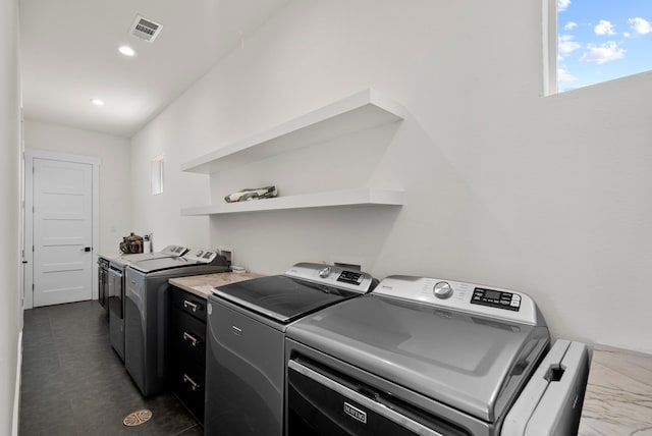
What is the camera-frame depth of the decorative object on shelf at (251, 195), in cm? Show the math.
Edge pixels: (224, 197), (278, 190)
Actual size across the line of sight ≈ 39.4 cm
Apparent size = √((278 − 224)² + (197 − 190)²) = 54 px
Focal length ≈ 300 px
Depth = focal length × actual size ÷ apparent size = 300 × 39.4 ÷ 54 = 218.9 cm
